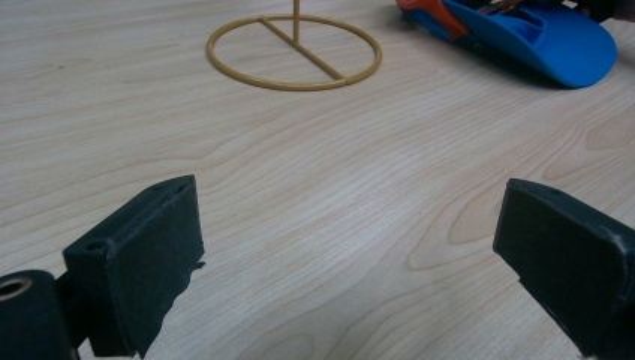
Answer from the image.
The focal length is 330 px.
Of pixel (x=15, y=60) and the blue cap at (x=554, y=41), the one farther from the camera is the blue cap at (x=554, y=41).
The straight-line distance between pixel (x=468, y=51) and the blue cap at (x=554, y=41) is 78mm.
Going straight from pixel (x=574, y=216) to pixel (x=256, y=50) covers 285mm.
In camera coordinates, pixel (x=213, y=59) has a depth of 272mm.
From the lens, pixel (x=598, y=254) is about 63mm away.
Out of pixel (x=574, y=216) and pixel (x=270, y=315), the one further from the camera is pixel (x=270, y=315).
